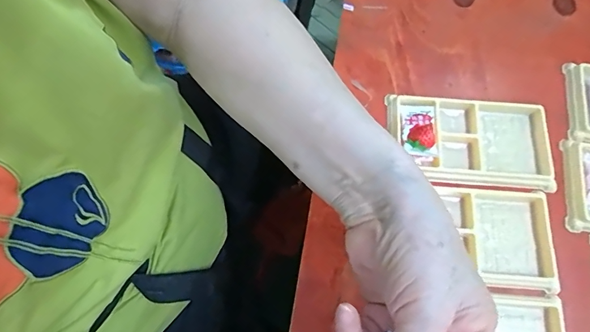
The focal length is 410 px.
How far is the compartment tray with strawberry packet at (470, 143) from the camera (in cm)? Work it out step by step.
Edge pixels: (388, 130), (550, 143)
Physical span ≈ 13.8 cm
Span in pixels = sqrt((550 - 388)^2 + (143 - 130)^2) = 163 px
Depth = focal length * physical span / span in pixels = 410 * 13.8 / 163 = 34.7 cm
